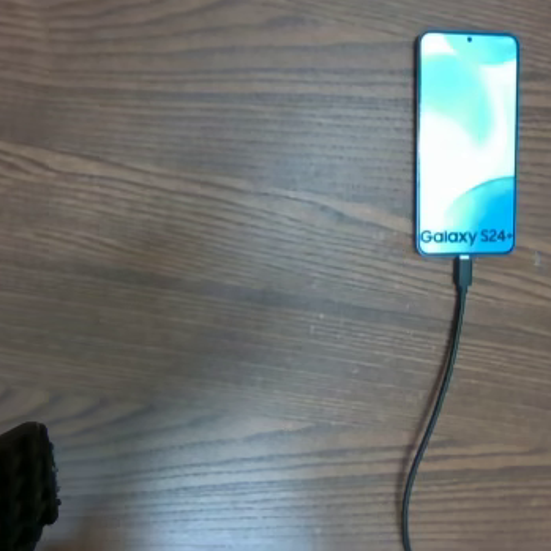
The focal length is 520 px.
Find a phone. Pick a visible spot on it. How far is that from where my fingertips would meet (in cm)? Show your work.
Where the fingertips would meet: at (297, 452), depth ≈ 9.5 cm
Phone: at (468, 62), depth ≈ 36.0 cm
Ahead = object depth - fingertip depth = 36.0 - 9.5 = 26.5 cm
Right of the fingertips ≈ 11.8 cm
Down from the fingertips ≈ -18.1 cm
Total distance = √(ahead² + right² + down²) = √(26.5² + 11.8² + (-18.1)²) = 34.2 cm
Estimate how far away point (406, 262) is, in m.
0.376
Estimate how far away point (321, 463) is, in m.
0.380
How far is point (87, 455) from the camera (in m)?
0.357
